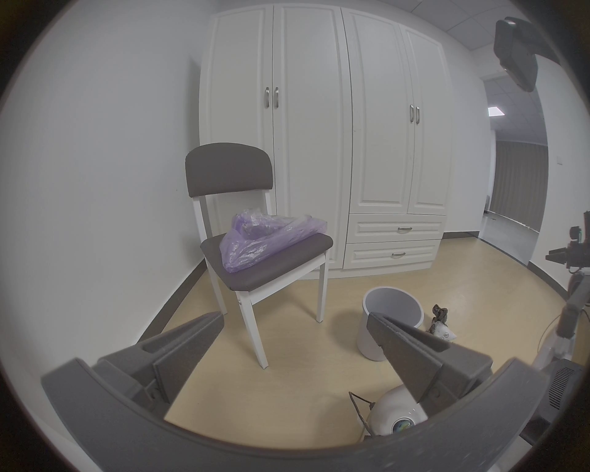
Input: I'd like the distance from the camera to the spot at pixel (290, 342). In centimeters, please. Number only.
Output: 60.7
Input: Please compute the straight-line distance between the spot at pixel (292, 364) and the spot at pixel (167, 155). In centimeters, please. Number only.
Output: 121.1
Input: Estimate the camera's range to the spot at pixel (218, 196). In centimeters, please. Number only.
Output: 79.3
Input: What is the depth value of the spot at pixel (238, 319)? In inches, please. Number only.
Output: 28.4
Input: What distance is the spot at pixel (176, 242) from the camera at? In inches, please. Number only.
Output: 32.1
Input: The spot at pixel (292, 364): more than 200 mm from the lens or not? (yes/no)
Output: Yes
